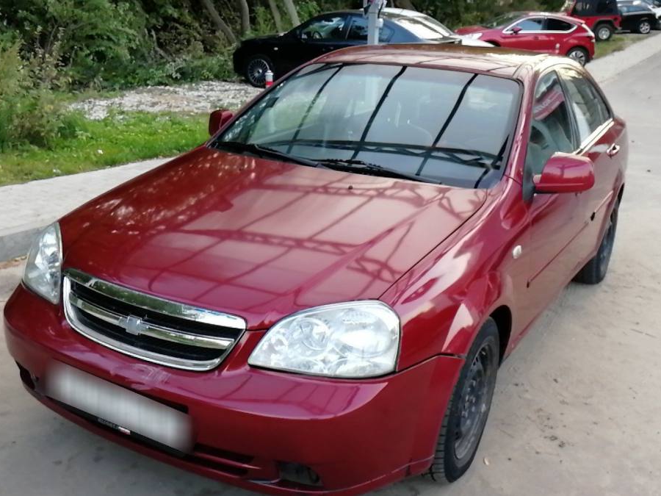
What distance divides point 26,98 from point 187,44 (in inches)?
422

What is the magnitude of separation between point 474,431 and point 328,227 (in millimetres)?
1045

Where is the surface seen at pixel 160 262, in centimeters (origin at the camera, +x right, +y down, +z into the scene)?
(-60, 5, 260)

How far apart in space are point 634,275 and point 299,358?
3.86 metres

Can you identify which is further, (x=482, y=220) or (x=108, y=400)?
(x=482, y=220)

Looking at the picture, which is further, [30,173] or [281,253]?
[30,173]

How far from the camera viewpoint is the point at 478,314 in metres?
2.70

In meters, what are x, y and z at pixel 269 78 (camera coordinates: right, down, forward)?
(-0.63, -1.76, 7.61)

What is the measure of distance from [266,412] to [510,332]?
4.44 feet

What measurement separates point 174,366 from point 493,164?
1.73 m

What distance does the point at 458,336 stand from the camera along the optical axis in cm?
257

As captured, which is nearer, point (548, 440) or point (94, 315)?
point (94, 315)

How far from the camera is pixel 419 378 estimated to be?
2431 millimetres

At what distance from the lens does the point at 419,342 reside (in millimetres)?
2439

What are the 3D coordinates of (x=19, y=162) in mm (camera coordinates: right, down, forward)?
(-2987, -819, 7097)

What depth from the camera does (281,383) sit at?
2301 millimetres

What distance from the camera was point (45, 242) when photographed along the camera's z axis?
9.93ft

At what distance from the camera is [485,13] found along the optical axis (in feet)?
88.6

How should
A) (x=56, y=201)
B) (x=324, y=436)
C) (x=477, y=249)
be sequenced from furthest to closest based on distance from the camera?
(x=56, y=201), (x=477, y=249), (x=324, y=436)

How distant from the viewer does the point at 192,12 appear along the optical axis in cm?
1902

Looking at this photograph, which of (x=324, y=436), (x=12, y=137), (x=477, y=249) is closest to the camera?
(x=324, y=436)

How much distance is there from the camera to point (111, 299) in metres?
2.57

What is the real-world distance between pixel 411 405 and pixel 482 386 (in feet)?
2.25
